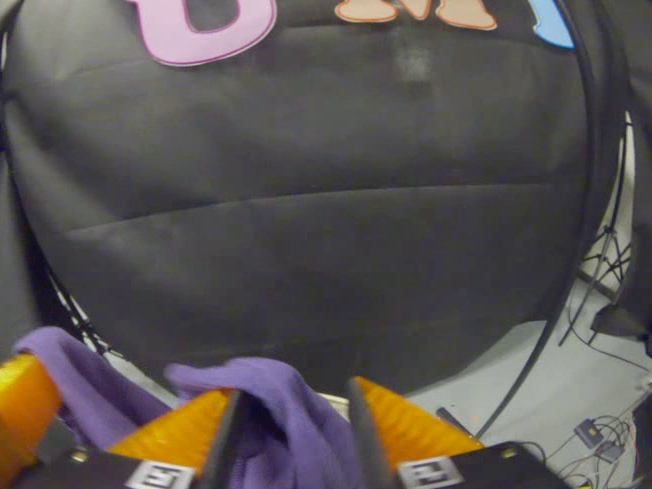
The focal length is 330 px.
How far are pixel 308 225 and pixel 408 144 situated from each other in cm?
24.6

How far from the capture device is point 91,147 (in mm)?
416

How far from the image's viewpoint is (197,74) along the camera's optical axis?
43.3 cm

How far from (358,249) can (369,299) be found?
5.46 inches

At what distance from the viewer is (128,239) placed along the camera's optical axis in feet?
1.63

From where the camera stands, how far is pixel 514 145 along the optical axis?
0.55 meters

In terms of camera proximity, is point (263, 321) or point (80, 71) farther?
point (263, 321)

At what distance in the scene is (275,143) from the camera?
0.50 m

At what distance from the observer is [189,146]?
0.48m

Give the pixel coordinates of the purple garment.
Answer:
[281,458]

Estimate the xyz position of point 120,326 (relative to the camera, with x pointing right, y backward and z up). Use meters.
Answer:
(-0.445, -0.567, -0.202)

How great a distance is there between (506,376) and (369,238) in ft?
3.42

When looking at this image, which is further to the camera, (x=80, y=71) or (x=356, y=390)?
(x=80, y=71)

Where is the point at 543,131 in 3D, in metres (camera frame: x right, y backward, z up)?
(0.488, -0.542, 0.284)

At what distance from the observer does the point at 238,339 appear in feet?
2.11

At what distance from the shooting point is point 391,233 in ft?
1.96

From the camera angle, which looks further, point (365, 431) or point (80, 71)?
point (80, 71)

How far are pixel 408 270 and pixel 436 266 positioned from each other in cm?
6.8
